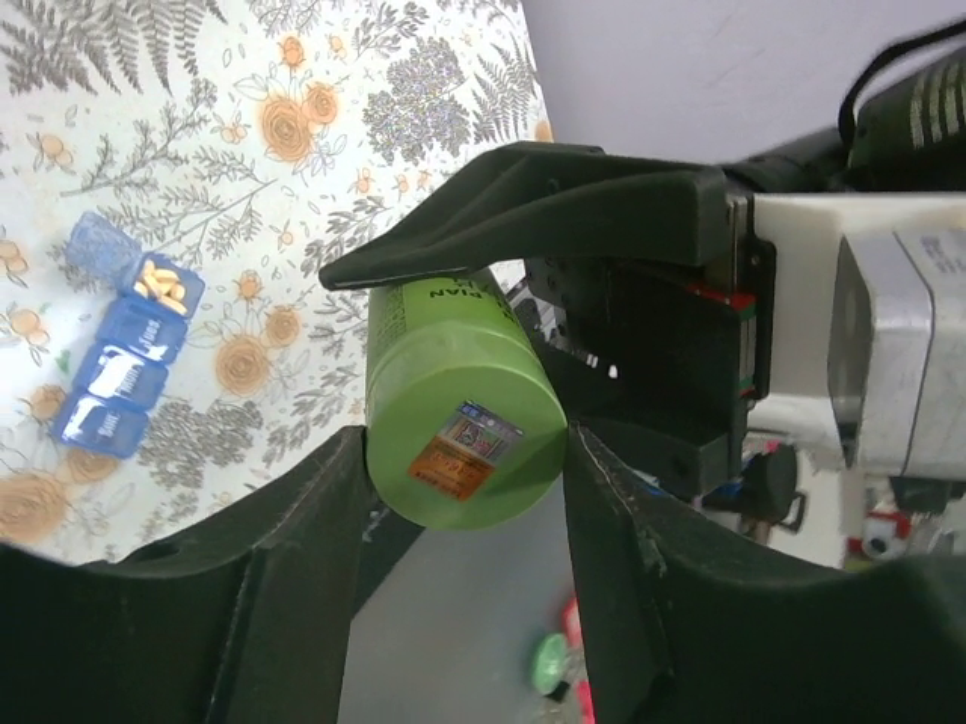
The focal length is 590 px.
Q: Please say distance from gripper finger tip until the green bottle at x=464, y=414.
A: It measures 1.5 cm.
